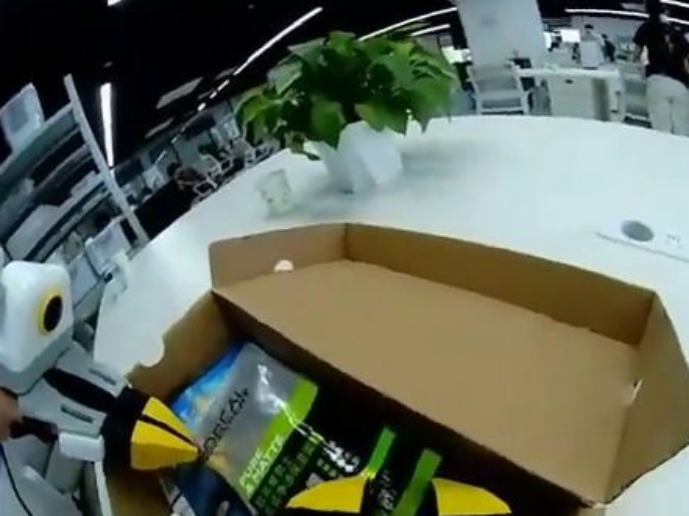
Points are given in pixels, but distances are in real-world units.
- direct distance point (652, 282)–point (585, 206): 0.15 metres
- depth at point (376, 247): 0.32 metres
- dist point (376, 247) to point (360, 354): 0.18 metres
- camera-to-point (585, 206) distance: 0.32 metres
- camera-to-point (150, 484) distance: 0.17 metres
